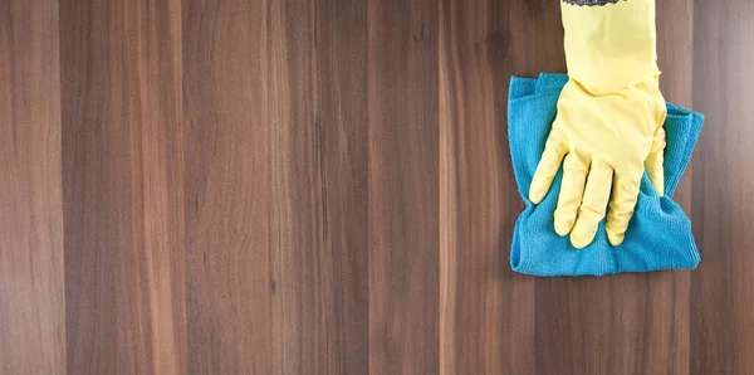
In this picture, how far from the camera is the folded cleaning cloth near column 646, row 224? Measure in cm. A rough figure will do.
86
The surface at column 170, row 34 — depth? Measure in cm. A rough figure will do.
86
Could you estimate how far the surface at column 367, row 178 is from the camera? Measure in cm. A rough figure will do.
88
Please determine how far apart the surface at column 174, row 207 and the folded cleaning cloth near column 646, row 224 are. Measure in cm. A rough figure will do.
45
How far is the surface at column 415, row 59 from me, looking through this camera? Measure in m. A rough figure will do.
0.87
